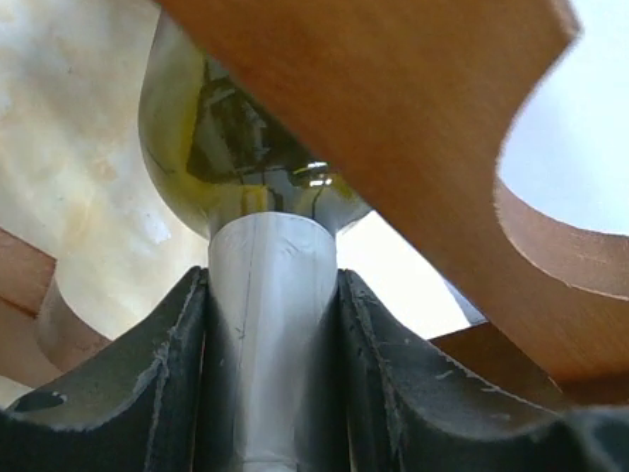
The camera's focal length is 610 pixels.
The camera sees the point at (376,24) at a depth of 6.9 centimetres.
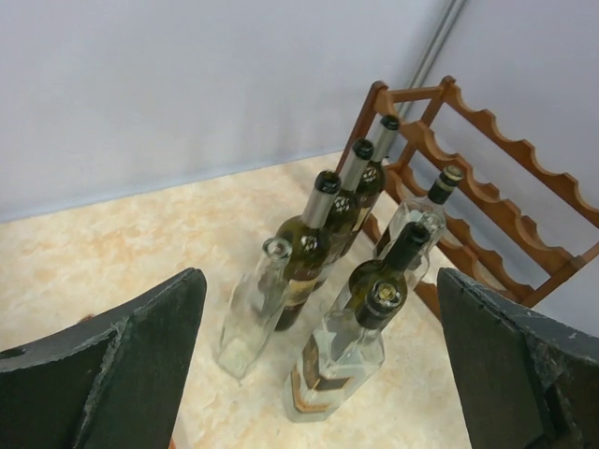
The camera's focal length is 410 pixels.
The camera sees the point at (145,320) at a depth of 10.1 centimetres.
